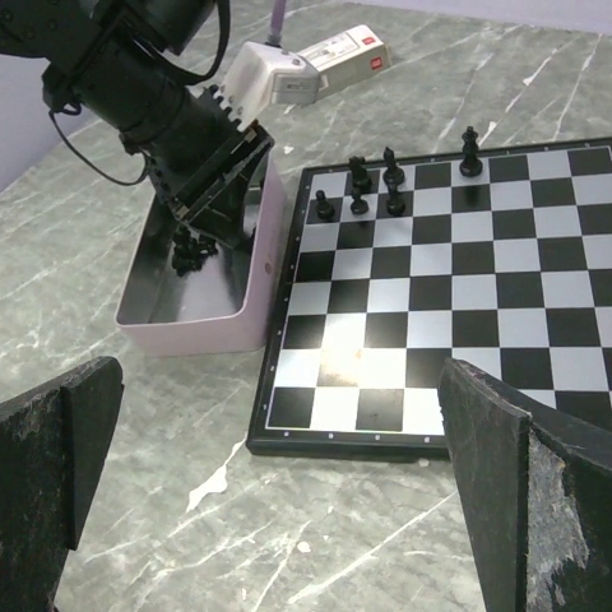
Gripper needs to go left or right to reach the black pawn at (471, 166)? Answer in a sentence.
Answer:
The lateral correction needed for the black pawn at (471, 166) is to the right.
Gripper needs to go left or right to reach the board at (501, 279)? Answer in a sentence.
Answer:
The lateral correction needed for the board at (501, 279) is to the right.
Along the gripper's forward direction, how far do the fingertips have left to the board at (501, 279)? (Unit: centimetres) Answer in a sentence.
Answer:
Only counting the approach direction, the board at (501, 279) is forward of the fingertip plane by 19.5 centimetres.
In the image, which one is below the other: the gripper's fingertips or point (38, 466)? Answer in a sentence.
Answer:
In the image, point (38, 466) is below the gripper's fingertips.
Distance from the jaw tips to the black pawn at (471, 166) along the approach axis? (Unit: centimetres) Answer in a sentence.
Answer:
Along the gripper's pointing direction, the black pawn at (471, 166) lies ahead of the fingertips by 31.3 centimetres.
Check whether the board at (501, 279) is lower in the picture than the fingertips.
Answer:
No.
